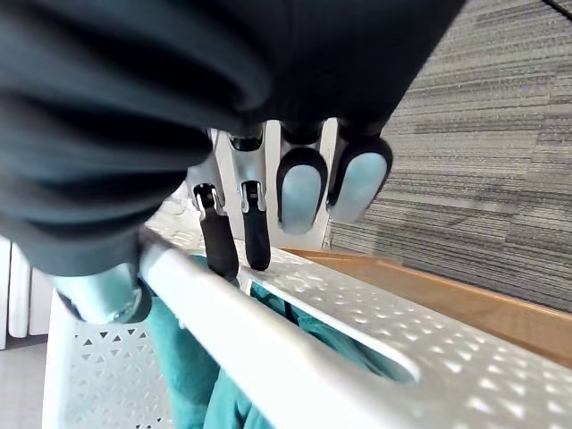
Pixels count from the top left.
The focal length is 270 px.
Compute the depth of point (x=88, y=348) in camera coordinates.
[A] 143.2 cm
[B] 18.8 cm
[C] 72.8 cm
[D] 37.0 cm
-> B
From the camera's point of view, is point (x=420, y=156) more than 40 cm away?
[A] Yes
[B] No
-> A
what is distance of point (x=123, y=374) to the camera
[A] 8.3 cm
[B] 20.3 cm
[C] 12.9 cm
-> B
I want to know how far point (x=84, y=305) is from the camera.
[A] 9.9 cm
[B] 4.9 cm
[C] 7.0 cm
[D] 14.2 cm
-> A
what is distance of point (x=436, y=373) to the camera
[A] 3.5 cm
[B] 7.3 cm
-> B
